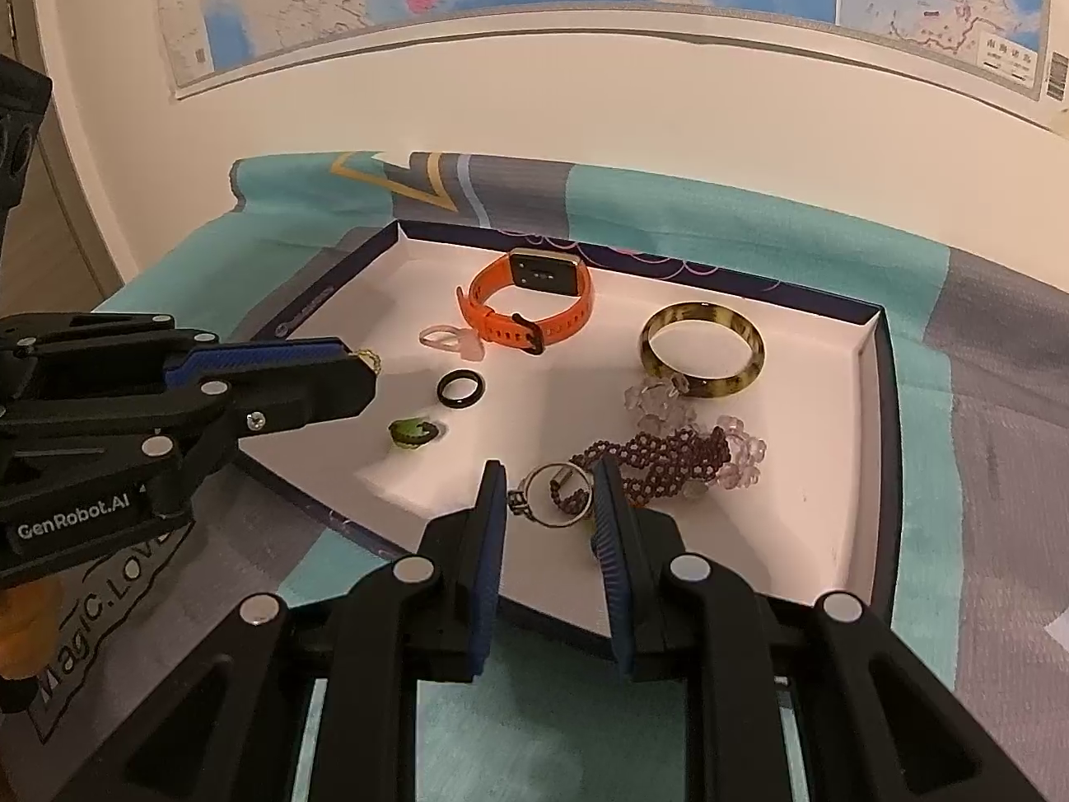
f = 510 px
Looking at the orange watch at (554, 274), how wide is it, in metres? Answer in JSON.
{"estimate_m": 0.068}
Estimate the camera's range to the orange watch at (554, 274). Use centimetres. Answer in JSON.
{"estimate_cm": 27.7}
